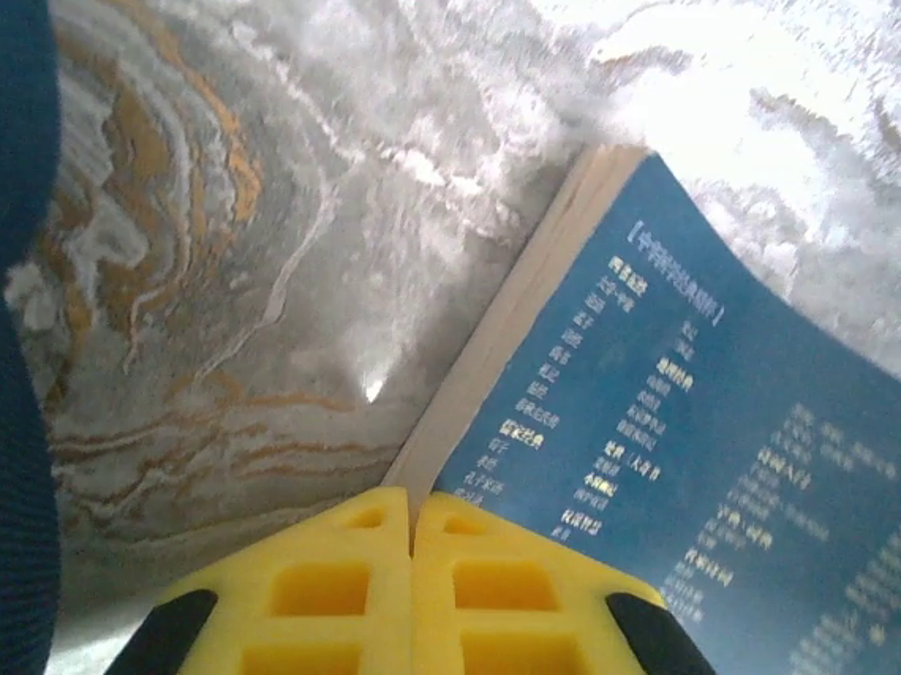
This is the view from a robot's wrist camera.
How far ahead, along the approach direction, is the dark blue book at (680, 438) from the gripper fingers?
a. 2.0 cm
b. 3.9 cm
a
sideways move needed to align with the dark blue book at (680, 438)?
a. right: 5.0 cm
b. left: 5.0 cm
a
